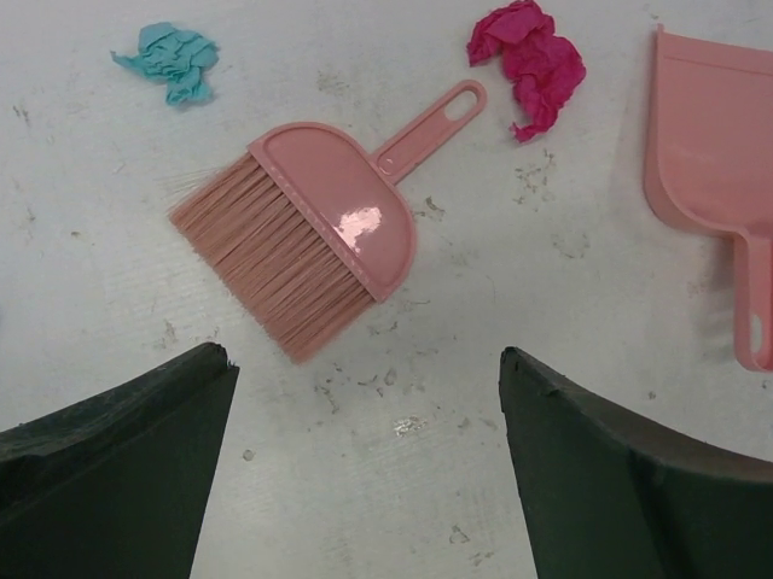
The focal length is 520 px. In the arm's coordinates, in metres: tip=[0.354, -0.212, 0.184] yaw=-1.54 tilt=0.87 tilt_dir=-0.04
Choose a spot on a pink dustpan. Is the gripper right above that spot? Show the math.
Pink dustpan: pixel (765, 117)
Spot straight below the gripper: (350, 319)
Error right in the picture ≈ 0.265 m
Error up in the picture ≈ 0.130 m
Picture right, in the arm's axes = (cos(yaw), sin(yaw)) = (cos(-1.54), sin(-1.54)) = (0.031, -1.000)
Picture up, in the arm's axes = (-sin(yaw), cos(yaw)) = (1.000, 0.031)
Move = error right × picture right + error up × picture up = 0.265 × (0.031, -1.000) + 0.130 × (1.000, 0.031) = (0.138, -0.261) m
Target = tip + move = (0.354, -0.212) + (0.138, -0.261) = (0.492, -0.473) m
Length of the move = √(0.138² + (-0.261)²) = 0.295 m
Lined up (within 0.02 m)? 0.295 ≥ 0.02, so no
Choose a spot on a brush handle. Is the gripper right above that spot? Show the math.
Brush handle: pixel (434, 127)
Spot straight below the gripper: (350, 319)
Error right in the picture ≈ 0.050 m
Error up in the picture ≈ 0.117 m
Picture right, in the arm's axes = (cos(yaw), sin(yaw)) = (cos(-1.54), sin(-1.54)) = (0.031, -1.000)
Picture up, in the arm's axes = (-sin(yaw), cos(yaw)) = (1.000, 0.031)
Move = error right × picture right + error up × picture up = 0.050 × (0.031, -1.000) + 0.117 × (1.000, 0.031) = (0.119, -0.046) m
Target = tip + move = (0.354, -0.212) + (0.119, -0.046) = (0.473, -0.258) m
Length of the move = √(0.119² + (-0.046)²) = 0.128 m
Lined up (within 0.02 m)? 0.128 ≥ 0.02, so no
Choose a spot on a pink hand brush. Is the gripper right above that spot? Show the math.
Pink hand brush: pixel (298, 222)
Spot straight below the gripper: (350, 319)
Error right in the picture ≈ -0.031 m
Error up in the picture ≈ 0.058 m
Picture right, in the arm's axes = (cos(yaw), sin(yaw)) = (cos(-1.54), sin(-1.54)) = (0.031, -1.000)
Picture up, in the arm's axes = (-sin(yaw), cos(yaw)) = (1.000, 0.031)
Move = error right × picture right + error up × picture up = -0.031 × (0.031, -1.000) + 0.058 × (1.000, 0.031) = (0.057, 0.033) m
Target = tip + move = (0.354, -0.212) + (0.057, 0.033) = (0.411, -0.179) m
Length of the move = √(0.057² + 0.033²) = 0.066 m
Lined up (within 0.02 m)? 0.066 ≥ 0.02, so no
